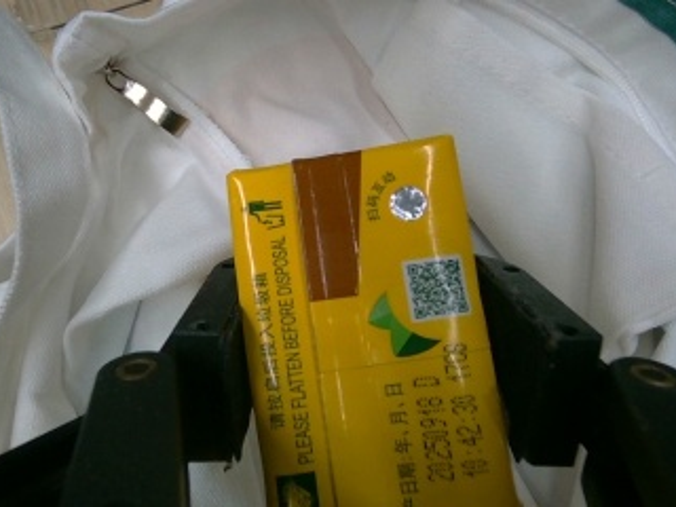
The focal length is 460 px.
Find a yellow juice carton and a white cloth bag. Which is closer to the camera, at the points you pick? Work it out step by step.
Yellow juice carton: pixel (383, 434), depth ≈ 8.6 cm
White cloth bag: pixel (613, 161), depth ≈ 14.6 cm
Comparison: 8.6 < 14.6
Closer to the camera: yellow juice carton
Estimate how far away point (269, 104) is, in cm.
18.0
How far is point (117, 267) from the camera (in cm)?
14.7
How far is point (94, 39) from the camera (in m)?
0.139
